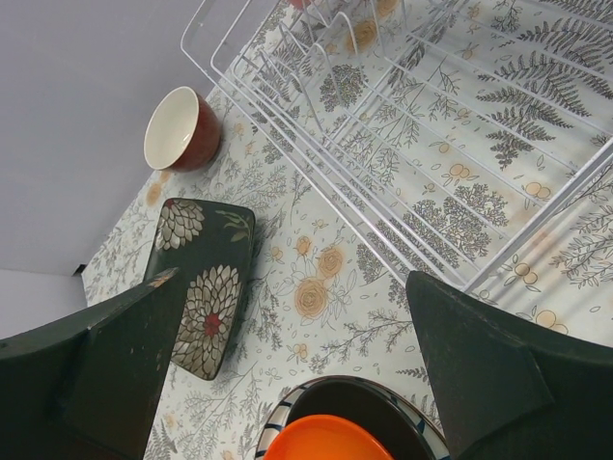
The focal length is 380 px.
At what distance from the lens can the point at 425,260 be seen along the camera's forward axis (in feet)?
1.017

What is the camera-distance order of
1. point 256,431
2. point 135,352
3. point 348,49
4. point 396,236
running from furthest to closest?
point 348,49, point 256,431, point 396,236, point 135,352

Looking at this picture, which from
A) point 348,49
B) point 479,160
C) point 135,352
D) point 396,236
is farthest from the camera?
point 348,49

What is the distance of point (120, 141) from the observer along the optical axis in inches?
22.86

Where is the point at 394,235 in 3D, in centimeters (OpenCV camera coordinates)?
(7.8, 0.5, 33.9)

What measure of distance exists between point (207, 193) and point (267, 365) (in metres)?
0.248

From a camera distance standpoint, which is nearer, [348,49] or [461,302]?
[461,302]

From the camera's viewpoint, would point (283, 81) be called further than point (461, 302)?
Yes

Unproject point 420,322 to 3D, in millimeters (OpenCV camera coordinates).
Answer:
(41, 33, 136)

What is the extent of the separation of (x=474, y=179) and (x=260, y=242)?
234mm

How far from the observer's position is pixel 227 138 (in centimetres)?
51.8

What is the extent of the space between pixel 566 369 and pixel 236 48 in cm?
60.1

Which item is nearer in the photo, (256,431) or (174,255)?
(256,431)

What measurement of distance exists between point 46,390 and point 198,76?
22.82 inches

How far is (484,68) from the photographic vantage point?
326 mm

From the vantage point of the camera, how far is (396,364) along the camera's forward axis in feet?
1.018

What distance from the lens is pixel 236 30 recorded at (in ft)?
1.807

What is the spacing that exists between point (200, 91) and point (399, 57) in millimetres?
333

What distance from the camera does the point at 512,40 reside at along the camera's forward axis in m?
0.316

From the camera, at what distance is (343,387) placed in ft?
0.936

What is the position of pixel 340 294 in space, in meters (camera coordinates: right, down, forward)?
(0.032, 0.061, 0.357)

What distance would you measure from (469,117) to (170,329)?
0.298 meters

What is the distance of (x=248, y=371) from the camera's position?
401mm
